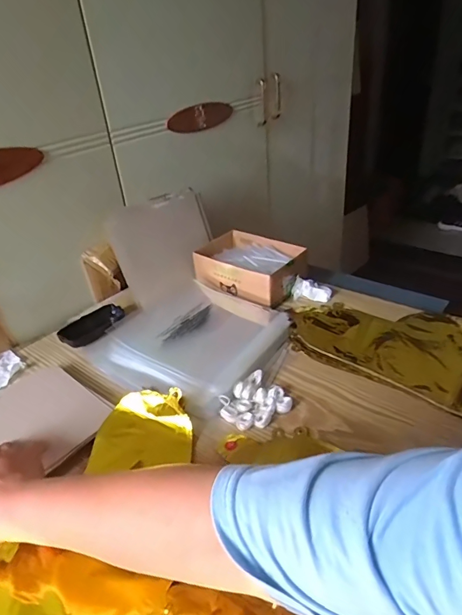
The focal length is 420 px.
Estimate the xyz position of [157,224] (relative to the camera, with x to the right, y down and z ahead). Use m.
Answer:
(-0.137, -0.154, 0.776)

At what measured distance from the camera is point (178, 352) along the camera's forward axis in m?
0.622

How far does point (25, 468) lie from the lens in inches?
16.20

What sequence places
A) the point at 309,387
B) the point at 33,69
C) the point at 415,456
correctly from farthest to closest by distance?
the point at 33,69 > the point at 309,387 > the point at 415,456

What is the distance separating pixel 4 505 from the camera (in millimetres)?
343

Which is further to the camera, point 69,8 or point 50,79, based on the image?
point 50,79

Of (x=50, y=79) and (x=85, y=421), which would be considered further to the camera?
(x=50, y=79)

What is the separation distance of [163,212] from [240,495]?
0.609 m

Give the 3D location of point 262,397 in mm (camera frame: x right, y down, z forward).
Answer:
(41, 117, 542)

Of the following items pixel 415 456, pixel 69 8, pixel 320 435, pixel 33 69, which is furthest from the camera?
pixel 33 69

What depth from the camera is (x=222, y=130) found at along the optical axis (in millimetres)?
1015

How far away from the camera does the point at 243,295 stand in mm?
751

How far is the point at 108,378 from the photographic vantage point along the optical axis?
60.1 centimetres

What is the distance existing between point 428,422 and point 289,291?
0.334 metres

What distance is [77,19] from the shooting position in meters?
0.645

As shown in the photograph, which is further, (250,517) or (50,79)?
(50,79)

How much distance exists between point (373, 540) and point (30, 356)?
0.600 meters

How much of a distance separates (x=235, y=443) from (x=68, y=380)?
0.850 ft

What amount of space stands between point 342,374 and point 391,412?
0.274ft

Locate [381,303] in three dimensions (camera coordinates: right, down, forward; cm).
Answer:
(26.4, -0.7, 73.0)

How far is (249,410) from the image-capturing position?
20.68 inches

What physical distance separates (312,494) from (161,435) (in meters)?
0.273

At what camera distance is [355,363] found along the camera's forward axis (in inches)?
23.48
